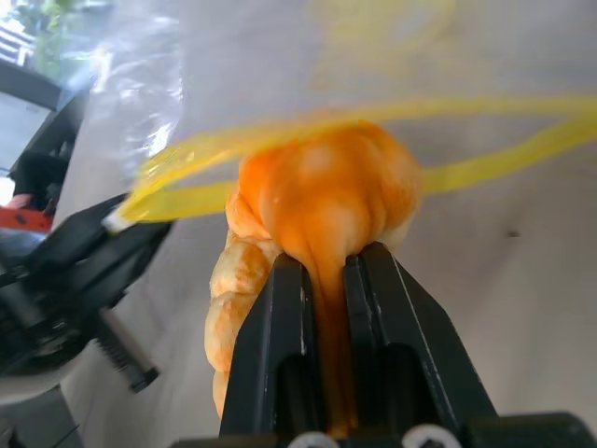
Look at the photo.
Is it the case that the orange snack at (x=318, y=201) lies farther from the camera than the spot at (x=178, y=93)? Nope.
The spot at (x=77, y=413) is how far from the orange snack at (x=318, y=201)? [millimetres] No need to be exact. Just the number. 319
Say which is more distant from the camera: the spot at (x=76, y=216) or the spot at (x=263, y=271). spot at (x=76, y=216)
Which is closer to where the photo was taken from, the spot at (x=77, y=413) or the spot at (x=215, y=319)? spot at (x=215, y=319)
